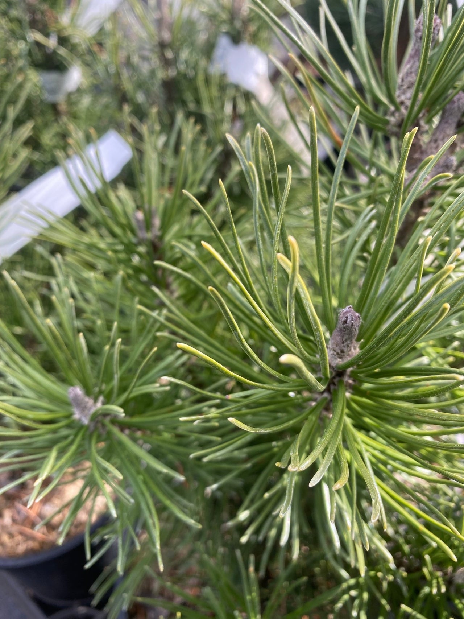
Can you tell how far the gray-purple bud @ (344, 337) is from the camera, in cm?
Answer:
10
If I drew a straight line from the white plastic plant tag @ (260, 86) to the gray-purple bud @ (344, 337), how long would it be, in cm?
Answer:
18
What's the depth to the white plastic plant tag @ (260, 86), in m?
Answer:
0.24
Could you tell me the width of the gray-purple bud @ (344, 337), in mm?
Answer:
5
